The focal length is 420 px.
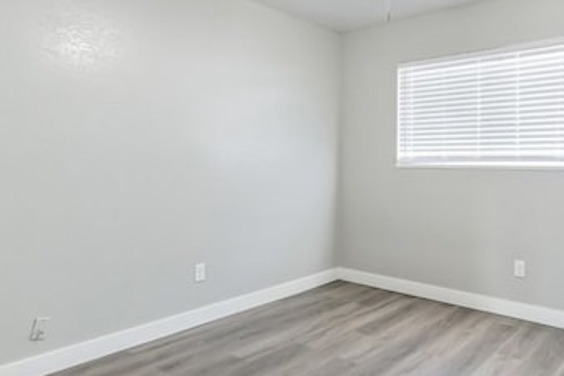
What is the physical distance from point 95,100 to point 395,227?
2587mm

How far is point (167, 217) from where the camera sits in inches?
125

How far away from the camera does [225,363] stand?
8.84 feet

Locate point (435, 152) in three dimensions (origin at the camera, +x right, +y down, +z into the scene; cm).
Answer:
(138, -32, 360)

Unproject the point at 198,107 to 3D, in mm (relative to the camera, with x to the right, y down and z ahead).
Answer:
(-575, -604, 3301)

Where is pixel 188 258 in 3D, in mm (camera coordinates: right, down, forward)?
(-634, 509, 3291)

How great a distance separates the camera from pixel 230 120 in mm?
3478

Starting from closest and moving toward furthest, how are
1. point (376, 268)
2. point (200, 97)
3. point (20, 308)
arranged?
point (20, 308), point (200, 97), point (376, 268)

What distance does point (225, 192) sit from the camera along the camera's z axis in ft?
11.4

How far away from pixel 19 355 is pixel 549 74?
3.81 meters

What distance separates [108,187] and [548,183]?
3018 mm

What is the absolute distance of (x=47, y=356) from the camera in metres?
2.73

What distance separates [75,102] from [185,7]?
1030 millimetres

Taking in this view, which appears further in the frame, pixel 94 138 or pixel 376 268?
pixel 376 268

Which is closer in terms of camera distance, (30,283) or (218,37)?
(30,283)

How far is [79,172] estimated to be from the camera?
2815 millimetres

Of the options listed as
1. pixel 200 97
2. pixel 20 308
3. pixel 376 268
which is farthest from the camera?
pixel 376 268

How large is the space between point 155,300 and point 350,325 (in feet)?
4.51

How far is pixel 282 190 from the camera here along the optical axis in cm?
384

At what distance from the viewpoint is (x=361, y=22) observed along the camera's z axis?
154 inches

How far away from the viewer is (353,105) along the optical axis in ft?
13.8

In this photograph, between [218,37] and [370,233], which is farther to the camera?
[370,233]

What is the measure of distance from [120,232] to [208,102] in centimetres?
111
